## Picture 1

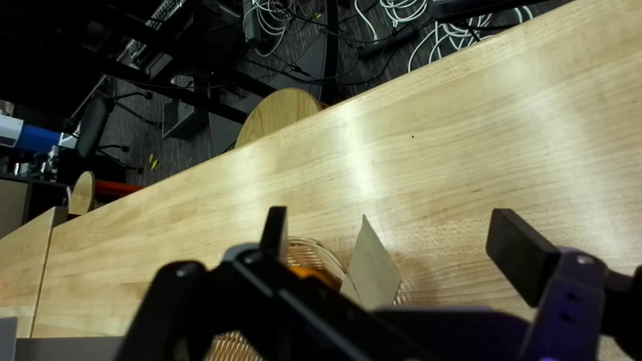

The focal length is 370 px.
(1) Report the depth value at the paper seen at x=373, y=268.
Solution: 20.0 cm
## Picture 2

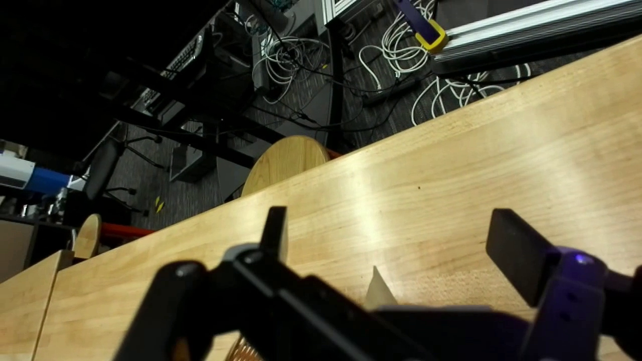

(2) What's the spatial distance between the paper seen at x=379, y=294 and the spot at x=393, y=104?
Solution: 142.8 cm
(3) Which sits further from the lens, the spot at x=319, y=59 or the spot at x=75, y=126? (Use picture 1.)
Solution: the spot at x=75, y=126
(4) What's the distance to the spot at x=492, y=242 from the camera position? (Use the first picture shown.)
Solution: 15.7 cm
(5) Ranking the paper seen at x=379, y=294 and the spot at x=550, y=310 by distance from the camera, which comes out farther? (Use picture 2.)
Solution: the paper seen at x=379, y=294
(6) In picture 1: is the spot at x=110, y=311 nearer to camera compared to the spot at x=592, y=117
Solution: no
